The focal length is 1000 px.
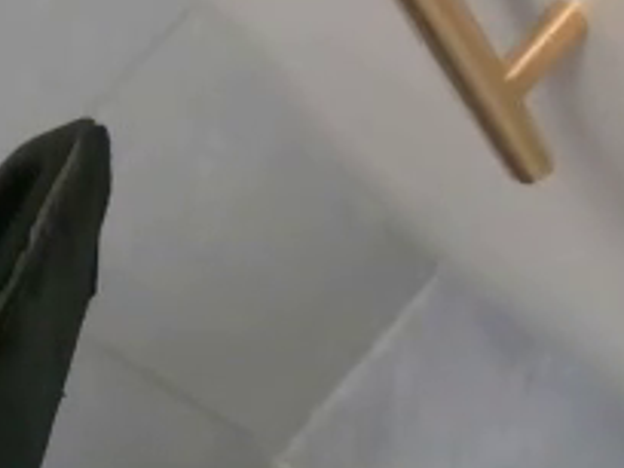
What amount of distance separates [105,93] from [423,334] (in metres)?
0.385

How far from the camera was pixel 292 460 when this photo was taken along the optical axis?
2.887 feet

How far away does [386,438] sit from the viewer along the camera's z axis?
2.904 feet

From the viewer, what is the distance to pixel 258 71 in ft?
2.021

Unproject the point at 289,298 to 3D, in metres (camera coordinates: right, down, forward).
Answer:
(-0.012, 0.046, 0.740)

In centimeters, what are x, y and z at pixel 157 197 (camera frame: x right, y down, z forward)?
(-9.0, -2.3, 62.3)

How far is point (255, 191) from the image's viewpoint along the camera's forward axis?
0.666 m

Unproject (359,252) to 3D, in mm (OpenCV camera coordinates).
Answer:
(40, 14, 757)

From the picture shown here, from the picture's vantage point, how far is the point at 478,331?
858 millimetres

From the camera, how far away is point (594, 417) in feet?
2.602

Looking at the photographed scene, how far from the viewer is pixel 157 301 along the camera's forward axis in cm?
67.6

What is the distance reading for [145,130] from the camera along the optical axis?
0.594 m

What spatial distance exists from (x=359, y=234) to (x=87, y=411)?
225 millimetres

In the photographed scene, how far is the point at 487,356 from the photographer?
85.7 cm
